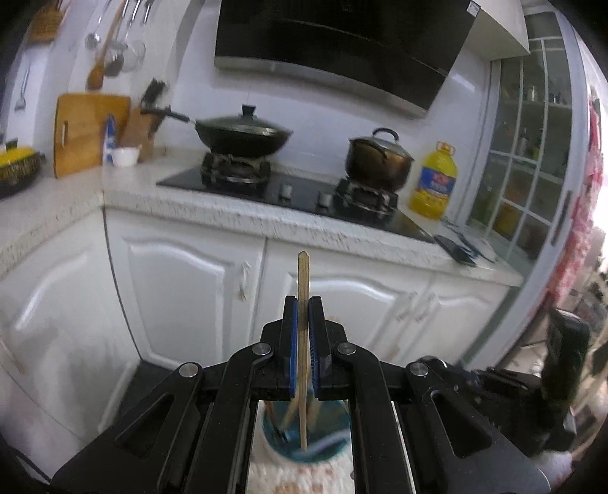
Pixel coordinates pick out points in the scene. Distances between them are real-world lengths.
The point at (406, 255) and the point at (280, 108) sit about 77 cm from each other.
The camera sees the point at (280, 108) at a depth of 85 cm.
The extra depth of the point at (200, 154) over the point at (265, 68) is 21 cm.
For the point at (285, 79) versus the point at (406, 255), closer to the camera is the point at (406, 255).
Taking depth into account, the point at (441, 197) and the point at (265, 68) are 90 cm apart.
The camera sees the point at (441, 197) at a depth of 86 cm.
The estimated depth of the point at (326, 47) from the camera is 62 cm.
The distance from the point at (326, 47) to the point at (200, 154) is 70 cm.
